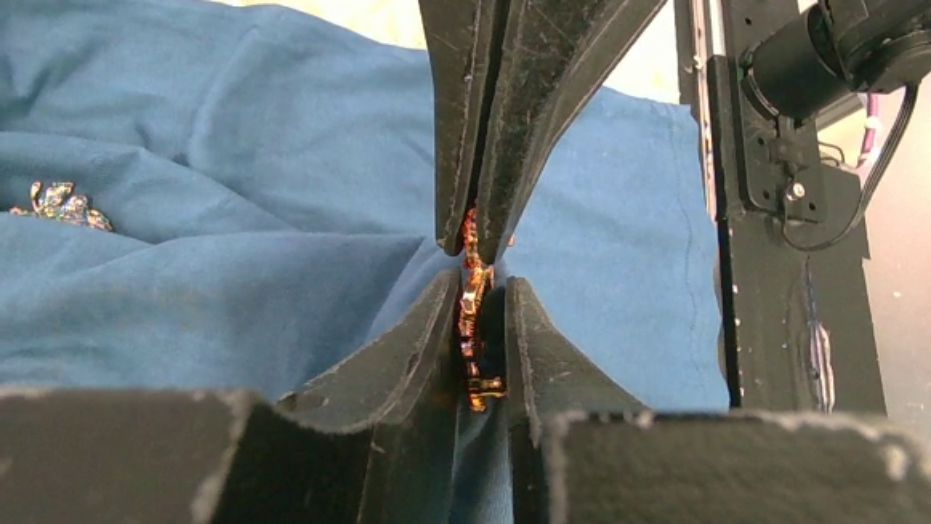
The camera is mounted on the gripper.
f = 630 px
With respect to the gripper tips, the lateral displacement of the brooch @ (58, 204) is 17.3 centimetres left.
The side-to-side move that centers the gripper on the garment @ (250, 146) is 11.9 centimetres left.
The approach-axis offset between the TCP and the garment is 13.1 centimetres.
